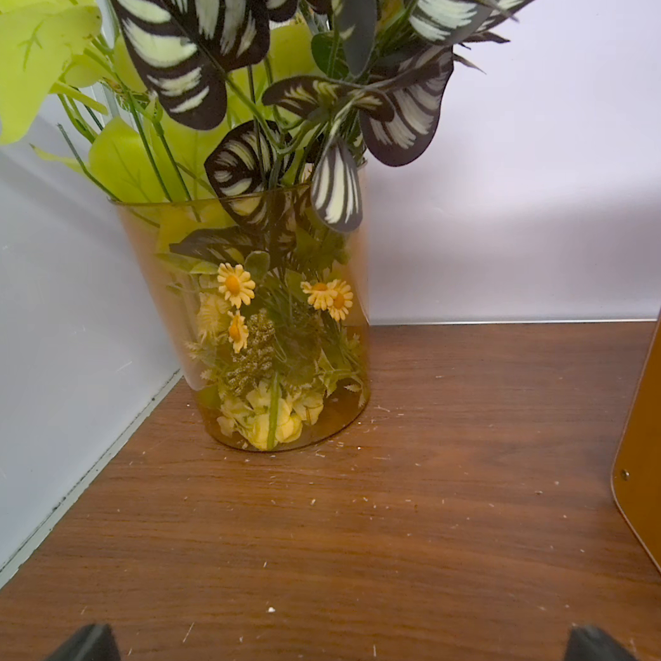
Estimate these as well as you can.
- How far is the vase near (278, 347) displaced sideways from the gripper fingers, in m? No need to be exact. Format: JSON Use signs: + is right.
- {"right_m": -0.05}
